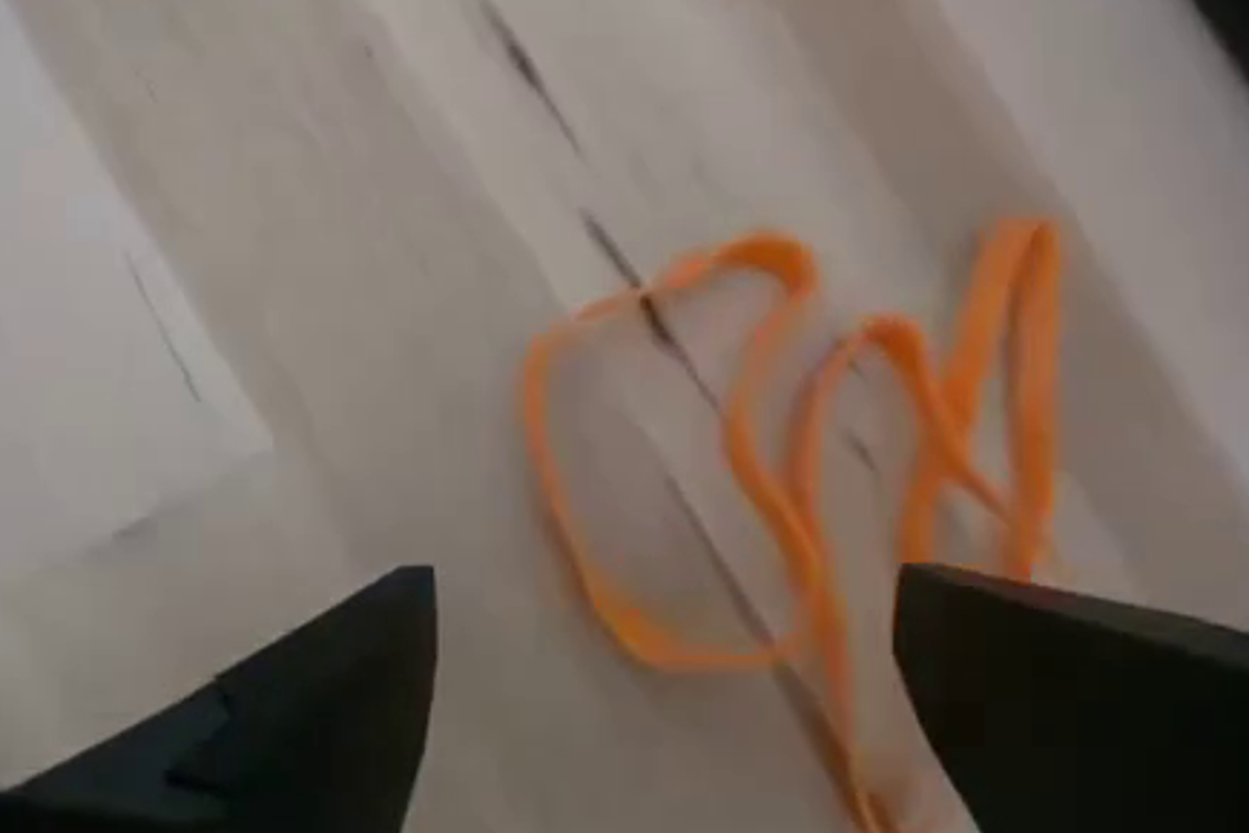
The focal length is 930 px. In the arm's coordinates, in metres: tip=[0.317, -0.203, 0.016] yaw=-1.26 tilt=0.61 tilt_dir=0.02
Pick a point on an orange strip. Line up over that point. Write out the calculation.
Orange strip: at (1014, 274)
Spot straight below the gripper: (624, 608)
Offset right in the image ~ 0.066 m
Offset up in the image ~ 0.055 m
Image right, in the arm's axes = (cos(yaw), sin(yaw)) = (cos(-1.26), sin(-1.26)) = (0.306, -0.952)
Image up, in the arm's axes = (-sin(yaw), cos(yaw)) = (0.952, 0.306)
Move = offset right * image right + offset up * image up = 0.066 * (0.306, -0.952) + 0.055 * (0.952, 0.306) = (0.073, -0.046) m
New position = tip + move = (0.317, -0.203) + (0.073, -0.046) = (0.390, -0.249) m
Length of the move = sqrt(0.073**2 + (-0.046)**2) = 0.086 m
Lined up before the move (within 0.02 m)? 0.086 >= 0.02, so no
